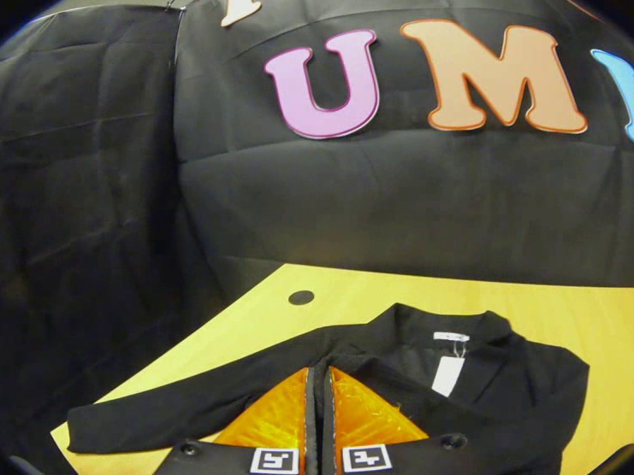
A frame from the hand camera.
Prompt: From the camera, how far is point (x=275, y=313)? Round it.
Response: It's about 52 cm away.

Prompt: Please tell me the depth of point (x=137, y=436) as seen from the camera. Round it.
Response: It's roughly 21 cm from the lens.

Prompt: Which is farther from the spot the photo was taken from, point (x=335, y=171) or point (x=456, y=85)?
Response: Point (x=335, y=171), it's more distant.

Prompt: Please identify which of point (x=505, y=328) and point (x=377, y=288) is nearest the camera.
Response: Point (x=505, y=328) is the nearer one.

Prompt: How far into the scene is point (x=481, y=274), counting from the camera? Round it.
Response: Looks like 57 cm.

